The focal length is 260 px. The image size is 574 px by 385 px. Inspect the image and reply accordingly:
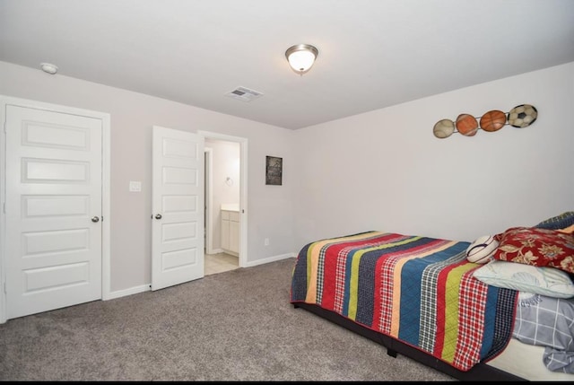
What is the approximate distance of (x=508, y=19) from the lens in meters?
1.82

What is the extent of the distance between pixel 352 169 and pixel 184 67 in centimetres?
266

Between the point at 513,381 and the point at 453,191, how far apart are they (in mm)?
2010

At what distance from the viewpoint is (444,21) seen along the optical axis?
184 cm

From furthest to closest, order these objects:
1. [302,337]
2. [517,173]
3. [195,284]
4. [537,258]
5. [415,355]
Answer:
1. [195,284]
2. [517,173]
3. [302,337]
4. [415,355]
5. [537,258]

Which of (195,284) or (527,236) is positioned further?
(195,284)

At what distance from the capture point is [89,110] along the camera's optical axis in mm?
2840

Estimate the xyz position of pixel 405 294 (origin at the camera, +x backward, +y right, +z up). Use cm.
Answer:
(-198, 89, -76)

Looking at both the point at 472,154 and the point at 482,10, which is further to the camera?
the point at 472,154

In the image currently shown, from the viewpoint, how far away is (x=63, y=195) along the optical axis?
8.89ft

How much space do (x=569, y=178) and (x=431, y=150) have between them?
123 cm

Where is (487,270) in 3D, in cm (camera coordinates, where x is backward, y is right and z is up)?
(-170, 129, -50)

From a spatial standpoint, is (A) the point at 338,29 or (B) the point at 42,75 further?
(B) the point at 42,75

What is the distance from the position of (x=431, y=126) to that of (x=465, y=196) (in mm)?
917

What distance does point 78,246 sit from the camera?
281cm

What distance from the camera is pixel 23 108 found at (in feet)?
8.21

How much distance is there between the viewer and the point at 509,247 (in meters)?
1.74

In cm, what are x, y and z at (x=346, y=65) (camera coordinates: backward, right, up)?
(-246, 55, 118)

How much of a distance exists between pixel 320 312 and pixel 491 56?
2.77 metres

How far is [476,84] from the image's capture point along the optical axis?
290cm

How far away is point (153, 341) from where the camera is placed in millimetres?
2156

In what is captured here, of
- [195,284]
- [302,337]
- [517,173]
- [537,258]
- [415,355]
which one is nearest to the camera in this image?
[537,258]

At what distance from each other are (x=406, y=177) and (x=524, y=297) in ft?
6.92
